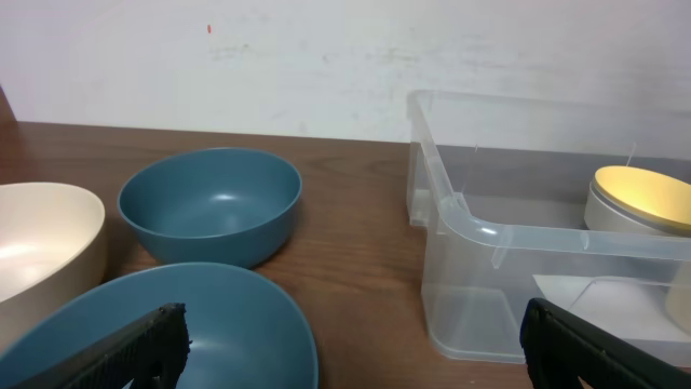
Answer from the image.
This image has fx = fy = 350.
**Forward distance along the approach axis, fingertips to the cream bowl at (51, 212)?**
about 21.1cm

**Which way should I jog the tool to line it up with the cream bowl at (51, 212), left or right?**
left

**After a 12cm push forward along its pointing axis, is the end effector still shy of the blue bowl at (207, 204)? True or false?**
true

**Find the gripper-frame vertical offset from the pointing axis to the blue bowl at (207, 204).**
down by 11.6cm

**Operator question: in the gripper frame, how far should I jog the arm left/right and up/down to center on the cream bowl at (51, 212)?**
left by 27.6cm; down by 8.4cm

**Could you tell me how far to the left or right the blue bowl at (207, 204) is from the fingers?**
left by 16.2cm

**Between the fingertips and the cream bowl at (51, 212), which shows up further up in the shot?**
the cream bowl at (51, 212)

